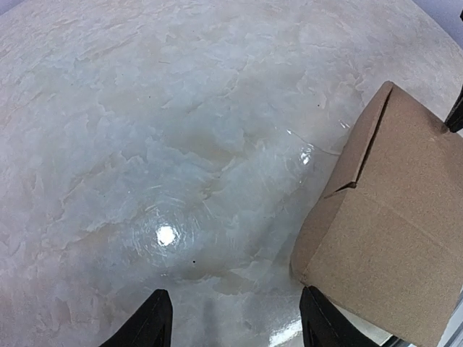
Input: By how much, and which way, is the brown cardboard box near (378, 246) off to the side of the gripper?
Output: Right by 7.8 cm.
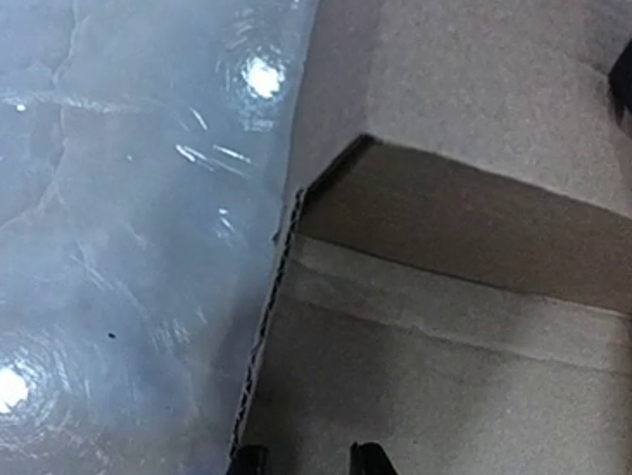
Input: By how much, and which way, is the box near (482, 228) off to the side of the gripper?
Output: Right by 3.1 cm.
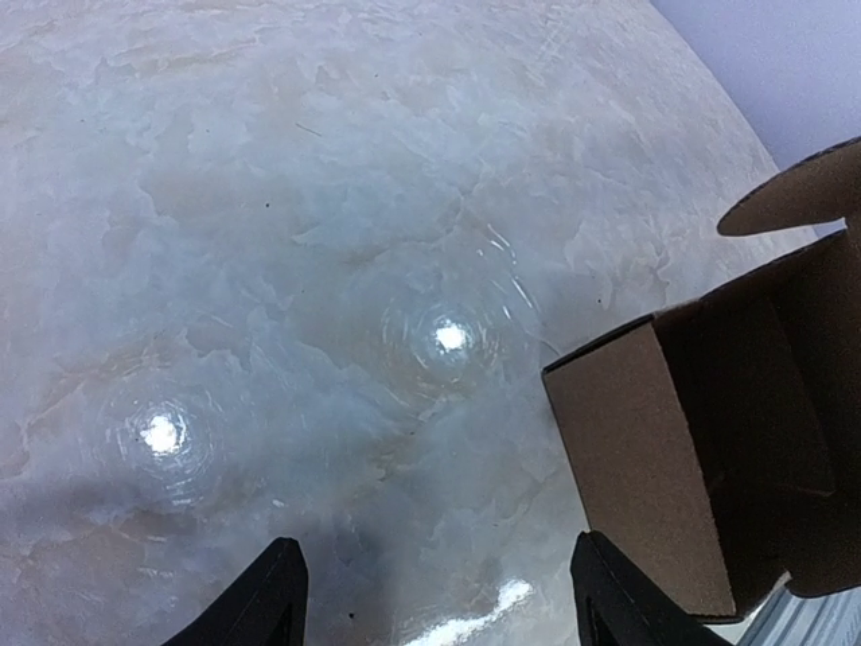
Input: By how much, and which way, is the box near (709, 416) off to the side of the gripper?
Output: Right by 14.8 cm.
